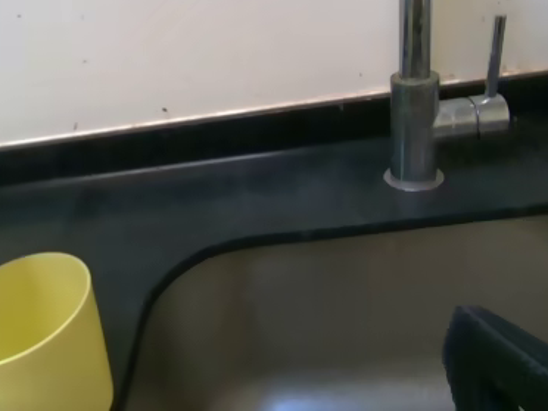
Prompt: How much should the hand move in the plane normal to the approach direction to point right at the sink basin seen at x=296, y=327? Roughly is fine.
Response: Right: 67 millimeters / down: 242 millimeters.

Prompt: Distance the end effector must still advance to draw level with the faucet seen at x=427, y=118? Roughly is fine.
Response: 269 millimeters.

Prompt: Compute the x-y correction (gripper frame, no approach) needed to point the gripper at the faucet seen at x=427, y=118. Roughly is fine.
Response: Right: 160 millimeters / down: 77 millimeters.

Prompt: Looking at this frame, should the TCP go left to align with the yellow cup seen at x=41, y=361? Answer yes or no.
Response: Yes.

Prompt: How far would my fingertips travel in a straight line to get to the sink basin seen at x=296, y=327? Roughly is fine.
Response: 329 millimeters.

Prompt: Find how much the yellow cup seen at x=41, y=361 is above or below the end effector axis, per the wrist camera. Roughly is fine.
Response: Down: 105 millimeters.

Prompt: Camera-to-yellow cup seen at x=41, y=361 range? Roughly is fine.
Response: 210 millimeters.

